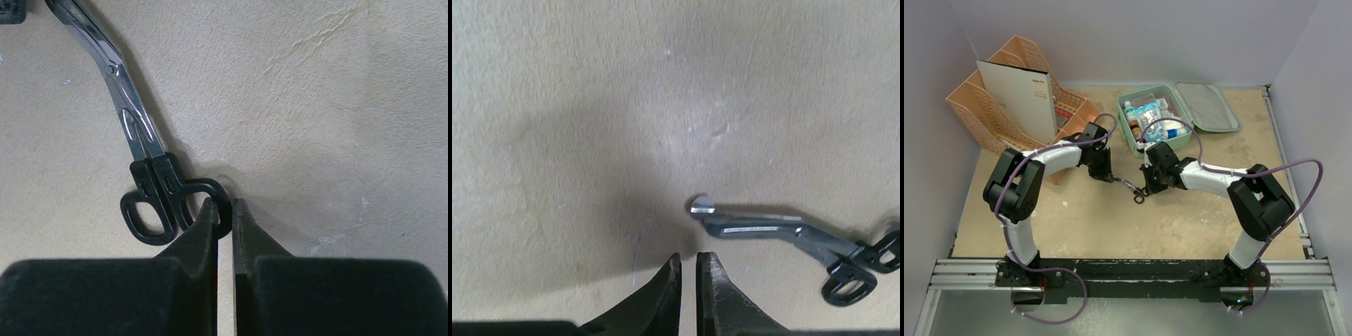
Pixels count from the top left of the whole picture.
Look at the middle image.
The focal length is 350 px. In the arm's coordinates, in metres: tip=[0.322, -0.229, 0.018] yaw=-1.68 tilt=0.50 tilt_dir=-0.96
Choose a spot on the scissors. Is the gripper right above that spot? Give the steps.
Scissors: at (763, 227)
Where the gripper would land: (690, 251)
Gap right in the image ≈ 0.035 m
Gap up in the image ≈ 0.006 m
Image right, in the arm's axes = (cos(yaw), sin(yaw)) = (cos(-1.68), sin(-1.68)) = (-0.109, -0.994)
Image up, in the arm's axes = (-sin(yaw), cos(yaw)) = (0.994, -0.109)
Move = gap right × image right + gap up × image up = 0.035 × (-0.109, -0.994) + 0.006 × (0.994, -0.109) = (0.002, -0.035) m
Target = tip + move = (0.322, -0.229) + (0.002, -0.035) = (0.324, -0.264) m
Length of the move = √(0.002² + (-0.035)²) = 0.035 m
Lined up (within 0.02 m)? 0.035 ≥ 0.02, so no
